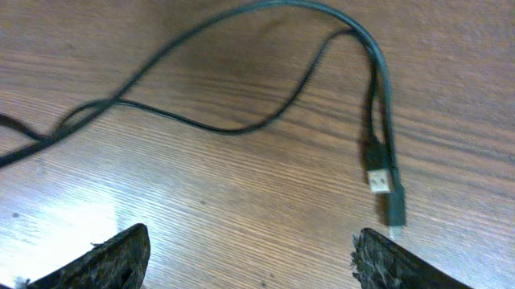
1. the depth at the metal connector at (x=380, y=181)? Give it in centimeters. A rough figure will do. Use a full sentence.
The camera's distance to the metal connector at (x=380, y=181) comes out to 16 centimetres.
2. teleop check: sideways distance from claw to the metal connector at (x=380, y=181)? Give it in centimeters. A rough figure will do. Use a full sentence.
The TCP must translate sideways to align with the metal connector at (x=380, y=181), by 8 centimetres to the right.
